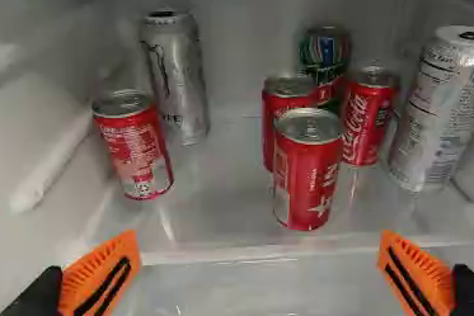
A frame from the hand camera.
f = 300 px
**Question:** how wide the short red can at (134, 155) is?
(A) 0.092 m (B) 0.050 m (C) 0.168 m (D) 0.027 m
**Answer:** B

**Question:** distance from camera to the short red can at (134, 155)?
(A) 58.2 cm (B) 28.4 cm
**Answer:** B

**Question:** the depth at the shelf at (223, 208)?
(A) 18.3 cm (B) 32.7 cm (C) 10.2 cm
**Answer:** B

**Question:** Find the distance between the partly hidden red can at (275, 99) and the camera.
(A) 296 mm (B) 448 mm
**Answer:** A

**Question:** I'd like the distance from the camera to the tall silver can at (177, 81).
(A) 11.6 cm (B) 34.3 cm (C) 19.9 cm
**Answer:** B

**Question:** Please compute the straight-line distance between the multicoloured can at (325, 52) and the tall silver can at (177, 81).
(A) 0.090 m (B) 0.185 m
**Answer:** B

